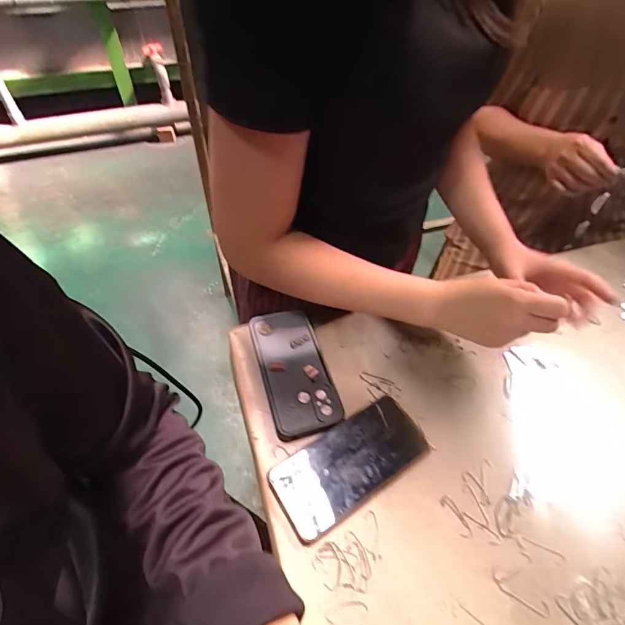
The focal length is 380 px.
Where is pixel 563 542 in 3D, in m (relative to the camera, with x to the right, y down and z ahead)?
(0.246, 0.225, 0.370)

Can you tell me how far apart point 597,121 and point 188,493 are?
33.04 inches

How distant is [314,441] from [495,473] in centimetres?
19.8

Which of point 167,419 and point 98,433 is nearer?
point 98,433

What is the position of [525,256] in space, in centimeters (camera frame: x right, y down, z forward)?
(24.4, -6.4, 43.4)

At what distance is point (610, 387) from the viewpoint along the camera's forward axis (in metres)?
0.492

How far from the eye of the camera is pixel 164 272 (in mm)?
1648

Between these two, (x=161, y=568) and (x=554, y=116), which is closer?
(x=161, y=568)

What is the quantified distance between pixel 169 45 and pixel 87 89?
25.80 inches

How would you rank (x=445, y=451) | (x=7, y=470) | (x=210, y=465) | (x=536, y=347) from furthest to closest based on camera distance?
1. (x=536, y=347)
2. (x=445, y=451)
3. (x=210, y=465)
4. (x=7, y=470)

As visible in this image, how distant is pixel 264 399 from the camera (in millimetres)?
446

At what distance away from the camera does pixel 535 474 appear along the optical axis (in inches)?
16.16

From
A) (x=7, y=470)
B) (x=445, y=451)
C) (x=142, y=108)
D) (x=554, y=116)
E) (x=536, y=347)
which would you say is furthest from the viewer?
(x=142, y=108)

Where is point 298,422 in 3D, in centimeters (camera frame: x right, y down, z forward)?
(-1.5, 12.3, 42.5)

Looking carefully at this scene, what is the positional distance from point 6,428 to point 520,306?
0.372m

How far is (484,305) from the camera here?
1.159 feet

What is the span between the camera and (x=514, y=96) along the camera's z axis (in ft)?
2.432

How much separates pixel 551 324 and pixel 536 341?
19.9 cm

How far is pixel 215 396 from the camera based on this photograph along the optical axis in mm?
1306

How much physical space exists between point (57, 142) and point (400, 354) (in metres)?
2.485

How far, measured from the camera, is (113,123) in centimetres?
217.7

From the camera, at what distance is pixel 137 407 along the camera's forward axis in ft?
0.888

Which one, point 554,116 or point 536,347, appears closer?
point 536,347
